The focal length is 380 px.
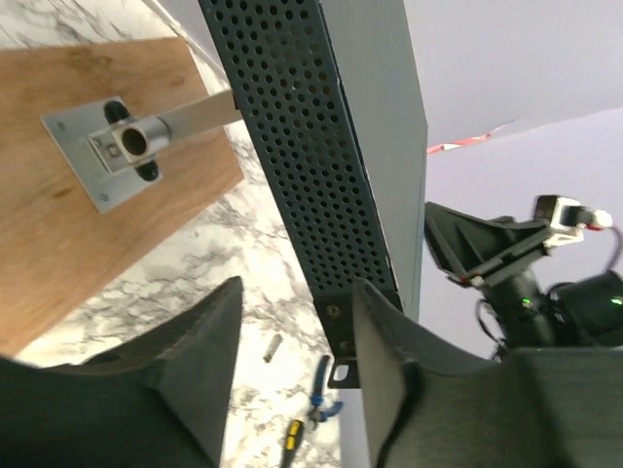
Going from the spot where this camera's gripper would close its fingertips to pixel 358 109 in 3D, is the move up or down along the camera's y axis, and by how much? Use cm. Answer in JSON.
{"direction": "up", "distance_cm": 7.0}

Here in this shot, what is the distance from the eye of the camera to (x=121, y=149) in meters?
0.375

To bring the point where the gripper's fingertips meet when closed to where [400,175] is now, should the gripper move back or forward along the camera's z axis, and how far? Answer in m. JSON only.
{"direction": "forward", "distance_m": 0.083}

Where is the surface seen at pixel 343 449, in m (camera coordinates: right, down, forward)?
(0.061, 0.452, 0.813)

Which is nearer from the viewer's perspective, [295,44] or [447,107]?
[295,44]

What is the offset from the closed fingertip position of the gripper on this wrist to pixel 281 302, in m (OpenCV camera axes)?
(-0.053, 0.096, 0.538)

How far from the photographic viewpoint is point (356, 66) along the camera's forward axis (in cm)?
16.1

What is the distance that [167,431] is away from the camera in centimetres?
7.1

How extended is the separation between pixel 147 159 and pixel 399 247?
29.4 centimetres

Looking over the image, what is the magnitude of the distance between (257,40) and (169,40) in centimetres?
46.7

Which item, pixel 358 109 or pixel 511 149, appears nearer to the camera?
pixel 358 109

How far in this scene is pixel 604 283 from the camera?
14.78 inches

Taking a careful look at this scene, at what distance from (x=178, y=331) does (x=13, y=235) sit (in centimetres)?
30.5

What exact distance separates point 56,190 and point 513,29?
0.697 m

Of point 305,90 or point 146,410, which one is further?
point 305,90

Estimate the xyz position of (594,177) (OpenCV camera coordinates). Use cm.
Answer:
(56.6, -12.3, 76.3)

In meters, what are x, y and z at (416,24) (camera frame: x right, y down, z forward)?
(0.162, -0.341, 0.605)

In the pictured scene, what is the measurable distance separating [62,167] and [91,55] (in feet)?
0.448

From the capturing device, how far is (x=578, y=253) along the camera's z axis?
29.38 inches

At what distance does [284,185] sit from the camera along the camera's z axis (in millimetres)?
162

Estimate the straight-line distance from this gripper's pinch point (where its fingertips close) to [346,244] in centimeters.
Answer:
3.2

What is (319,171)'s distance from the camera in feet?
0.503

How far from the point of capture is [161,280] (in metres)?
0.454

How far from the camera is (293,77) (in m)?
0.137

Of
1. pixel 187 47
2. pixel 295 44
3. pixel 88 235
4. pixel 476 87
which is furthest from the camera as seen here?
pixel 476 87

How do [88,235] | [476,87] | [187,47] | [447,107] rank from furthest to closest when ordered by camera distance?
[447,107]
[476,87]
[187,47]
[88,235]

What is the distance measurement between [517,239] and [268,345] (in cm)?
41.4
